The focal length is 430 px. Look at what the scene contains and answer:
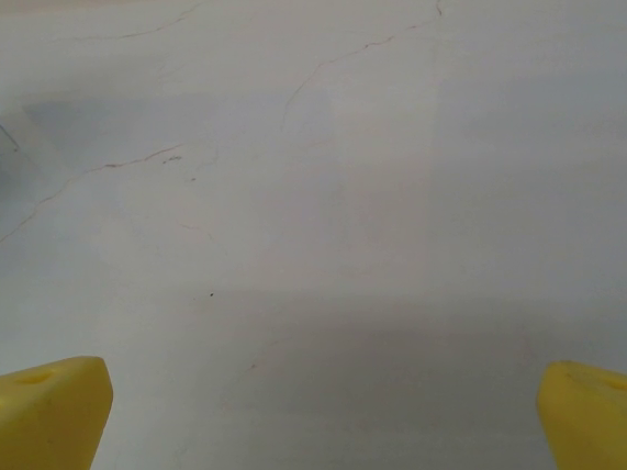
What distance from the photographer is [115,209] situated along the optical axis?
9.43 inches

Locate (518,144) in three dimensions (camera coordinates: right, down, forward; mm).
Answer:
(107, -47, 222)

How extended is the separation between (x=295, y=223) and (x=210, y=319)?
61 mm

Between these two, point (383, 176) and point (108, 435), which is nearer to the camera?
point (108, 435)

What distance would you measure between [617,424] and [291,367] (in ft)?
0.383

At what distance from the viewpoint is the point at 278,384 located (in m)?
0.166

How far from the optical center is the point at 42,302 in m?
0.208

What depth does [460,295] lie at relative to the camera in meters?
0.176

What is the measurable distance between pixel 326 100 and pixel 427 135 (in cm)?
7.1

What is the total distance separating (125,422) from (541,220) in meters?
0.193

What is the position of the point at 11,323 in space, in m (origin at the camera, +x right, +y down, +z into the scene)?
(-0.142, 0.041, 0.202)

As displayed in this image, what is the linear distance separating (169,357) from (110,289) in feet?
0.171

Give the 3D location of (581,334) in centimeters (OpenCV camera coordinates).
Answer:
(10.0, 3.7, 15.9)

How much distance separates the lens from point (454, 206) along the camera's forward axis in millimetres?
204

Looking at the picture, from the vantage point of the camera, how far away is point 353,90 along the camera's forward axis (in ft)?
0.894

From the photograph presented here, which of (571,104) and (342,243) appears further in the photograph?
(571,104)

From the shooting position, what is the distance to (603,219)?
0.187m

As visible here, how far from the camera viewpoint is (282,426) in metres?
0.156

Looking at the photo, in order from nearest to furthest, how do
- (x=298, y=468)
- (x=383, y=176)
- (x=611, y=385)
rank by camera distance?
(x=611, y=385), (x=298, y=468), (x=383, y=176)

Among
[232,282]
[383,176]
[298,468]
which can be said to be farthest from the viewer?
[383,176]

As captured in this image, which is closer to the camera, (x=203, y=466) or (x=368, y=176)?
(x=203, y=466)

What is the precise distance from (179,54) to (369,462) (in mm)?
316

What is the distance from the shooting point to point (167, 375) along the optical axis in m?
0.175
